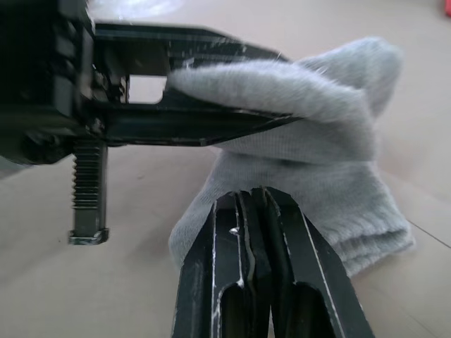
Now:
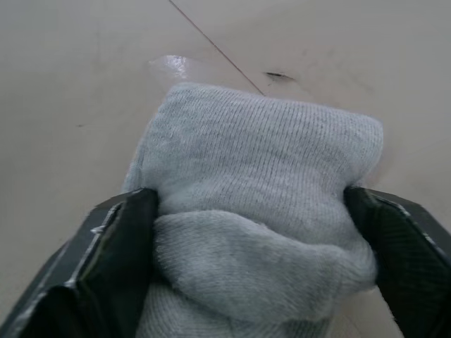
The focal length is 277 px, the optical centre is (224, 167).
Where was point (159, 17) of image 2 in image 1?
hidden
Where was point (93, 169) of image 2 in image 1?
[165, 215]
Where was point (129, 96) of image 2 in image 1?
[186, 160]
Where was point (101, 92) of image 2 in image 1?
[162, 160]
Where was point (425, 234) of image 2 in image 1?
on the gripper
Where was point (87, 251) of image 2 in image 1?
on the gripper
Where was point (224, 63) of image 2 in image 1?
hidden
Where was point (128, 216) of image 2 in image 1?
on the gripper
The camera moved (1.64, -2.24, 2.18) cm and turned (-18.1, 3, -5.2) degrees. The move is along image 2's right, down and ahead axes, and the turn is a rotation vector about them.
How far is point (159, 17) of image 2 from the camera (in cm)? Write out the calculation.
In image 1: hidden, so can't triangulate
Depth by eye: about 15.4 cm
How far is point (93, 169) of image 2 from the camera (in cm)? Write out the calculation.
In image 1: (165, 215)
Lens distortion: small
Corrected for the turn = (165, 215) rotated by (18.1, -3, 5.2) degrees = (149, 121)
Shift in x = 149 - 93 = 56 px
Pixels from centre = 149 - 224 = -75 px
Depth = (focal length * move right - pixels from centre * move ahead) / shift = (277 * 1.64 - (-75) * 2.18) / 56 = (454.28 - (-163.5)) / 56 = 617.78 / 56 = 11.0 cm
